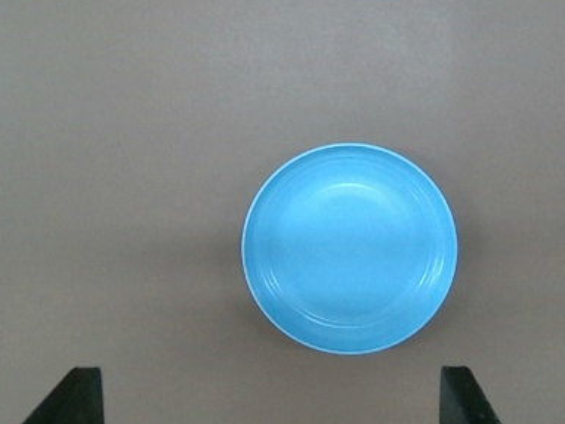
[request] I want to know how far the surface at 330,120 is from the surface at 388,173. [inches] Leave out the unit.
[reply] 2.9
[request] What distance separates the surface at 39,120 from the surface at 564,414? [inches] Leave out the unit.
[reply] 23.0
[request] How far away from the viewer does the surface at 39,120 sit? [inches] Leave out the unit.
[reply] 21.9
[request] i need the depth for the surface at 564,414
[inches] Leave out the unit.
[reply] 22.1
